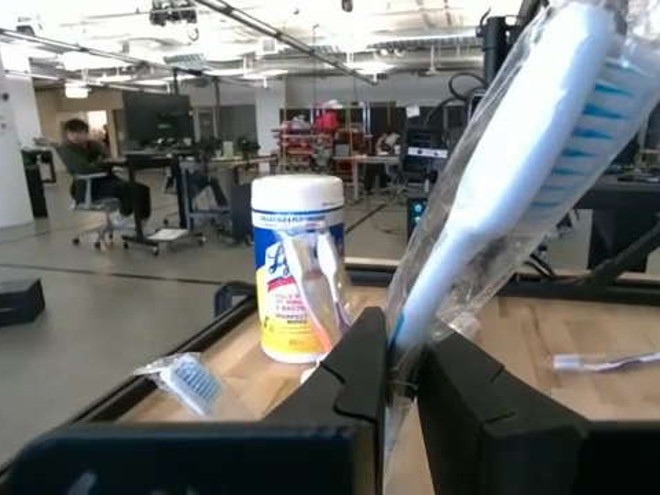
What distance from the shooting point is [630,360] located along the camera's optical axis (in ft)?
1.61

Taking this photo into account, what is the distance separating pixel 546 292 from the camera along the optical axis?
2.294ft

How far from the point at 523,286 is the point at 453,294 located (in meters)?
0.69

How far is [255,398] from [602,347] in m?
0.43

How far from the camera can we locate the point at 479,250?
0.259 ft

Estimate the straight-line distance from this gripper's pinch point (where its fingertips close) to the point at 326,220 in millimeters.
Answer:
393

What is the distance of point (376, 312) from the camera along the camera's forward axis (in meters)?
0.10

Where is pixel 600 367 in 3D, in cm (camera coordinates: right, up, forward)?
(30.7, -13.7, 48.3)

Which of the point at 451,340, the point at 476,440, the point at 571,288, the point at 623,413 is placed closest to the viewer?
the point at 476,440

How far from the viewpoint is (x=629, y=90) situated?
2.61 inches

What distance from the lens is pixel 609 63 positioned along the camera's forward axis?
0.06m

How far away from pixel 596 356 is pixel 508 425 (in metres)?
0.56

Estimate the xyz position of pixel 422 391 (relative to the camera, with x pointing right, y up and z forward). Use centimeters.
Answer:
(1.8, -2.8, 8.6)

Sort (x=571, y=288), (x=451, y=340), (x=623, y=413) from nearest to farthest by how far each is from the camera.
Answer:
1. (x=451, y=340)
2. (x=623, y=413)
3. (x=571, y=288)

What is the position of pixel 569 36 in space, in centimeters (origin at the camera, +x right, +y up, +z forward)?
(3.6, 3.1, 6.4)

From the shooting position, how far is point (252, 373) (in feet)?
1.68

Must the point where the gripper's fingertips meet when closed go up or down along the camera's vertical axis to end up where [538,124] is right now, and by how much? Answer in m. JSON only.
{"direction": "up", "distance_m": 0.039}

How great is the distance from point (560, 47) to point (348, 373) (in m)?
0.06

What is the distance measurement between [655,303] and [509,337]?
0.28 meters

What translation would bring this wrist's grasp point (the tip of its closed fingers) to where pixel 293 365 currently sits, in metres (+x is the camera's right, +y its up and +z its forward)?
(-0.059, -0.118, 0.417)

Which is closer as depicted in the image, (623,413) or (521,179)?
(521,179)

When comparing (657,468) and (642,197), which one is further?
(642,197)

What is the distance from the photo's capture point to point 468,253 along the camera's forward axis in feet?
0.26

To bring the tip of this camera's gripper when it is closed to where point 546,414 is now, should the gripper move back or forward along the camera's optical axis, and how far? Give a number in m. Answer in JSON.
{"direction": "back", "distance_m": 0.051}

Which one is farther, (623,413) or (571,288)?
(571,288)

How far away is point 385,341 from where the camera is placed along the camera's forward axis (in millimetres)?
88

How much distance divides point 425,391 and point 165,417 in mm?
412
